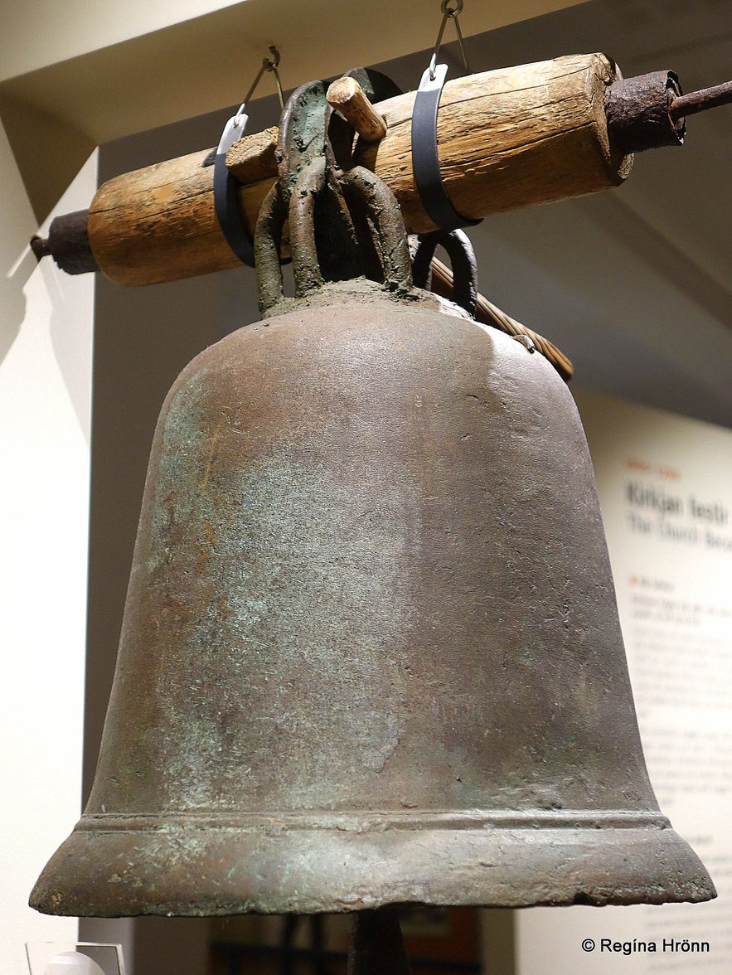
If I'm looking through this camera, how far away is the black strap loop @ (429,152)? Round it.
104 cm

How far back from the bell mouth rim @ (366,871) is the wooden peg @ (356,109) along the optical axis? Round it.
20 cm

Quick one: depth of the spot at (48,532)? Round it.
139 cm

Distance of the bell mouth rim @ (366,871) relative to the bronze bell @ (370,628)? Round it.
13 cm

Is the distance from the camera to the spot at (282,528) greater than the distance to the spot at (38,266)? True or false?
False

